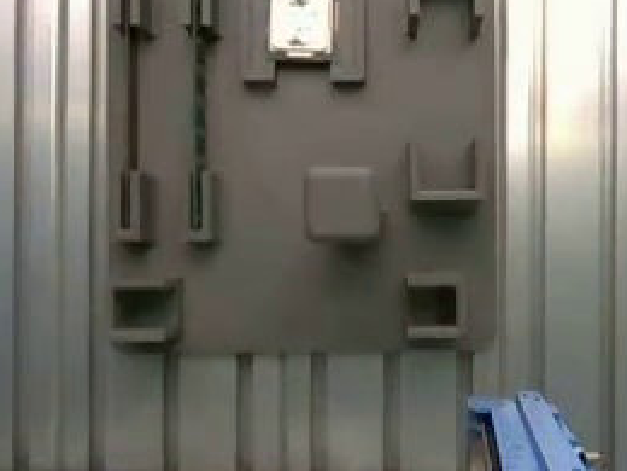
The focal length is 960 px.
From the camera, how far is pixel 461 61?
0.514 metres

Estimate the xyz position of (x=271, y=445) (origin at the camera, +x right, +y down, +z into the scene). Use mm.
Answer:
(-21, 113, 522)

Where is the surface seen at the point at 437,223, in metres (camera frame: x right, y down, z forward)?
(0.068, -0.006, 0.513)

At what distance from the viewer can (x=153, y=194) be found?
525mm

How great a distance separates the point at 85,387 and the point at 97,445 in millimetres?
32

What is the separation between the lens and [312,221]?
382 millimetres

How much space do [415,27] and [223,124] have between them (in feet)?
0.375

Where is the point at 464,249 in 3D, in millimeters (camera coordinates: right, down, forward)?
(82, 8, 512)

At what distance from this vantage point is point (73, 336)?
53.8 centimetres

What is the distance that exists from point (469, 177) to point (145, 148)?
17.1 cm

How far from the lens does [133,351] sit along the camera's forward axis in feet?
1.748

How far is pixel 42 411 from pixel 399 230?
8.45 inches

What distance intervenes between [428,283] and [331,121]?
106 mm

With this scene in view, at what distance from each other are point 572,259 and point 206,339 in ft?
0.664

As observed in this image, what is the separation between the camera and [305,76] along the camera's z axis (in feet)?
1.709

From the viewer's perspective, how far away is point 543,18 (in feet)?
1.704

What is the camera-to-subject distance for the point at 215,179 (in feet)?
1.701

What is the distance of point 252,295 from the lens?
521mm
